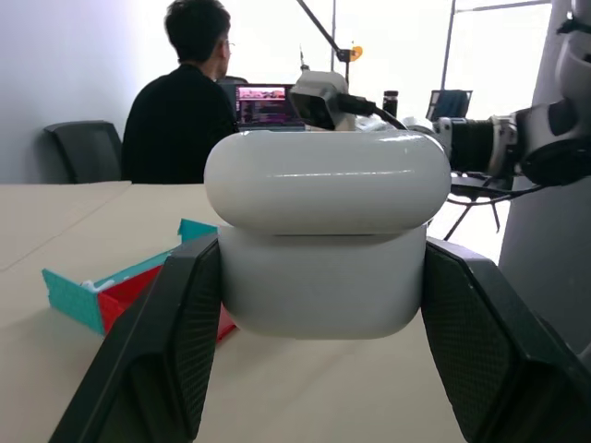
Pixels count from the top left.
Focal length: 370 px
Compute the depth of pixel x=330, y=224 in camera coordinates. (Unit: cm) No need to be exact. 8 cm
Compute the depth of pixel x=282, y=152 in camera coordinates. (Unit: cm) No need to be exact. 8 cm
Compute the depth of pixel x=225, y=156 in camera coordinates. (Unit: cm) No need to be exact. 8 cm
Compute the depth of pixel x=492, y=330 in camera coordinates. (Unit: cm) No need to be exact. 6 cm
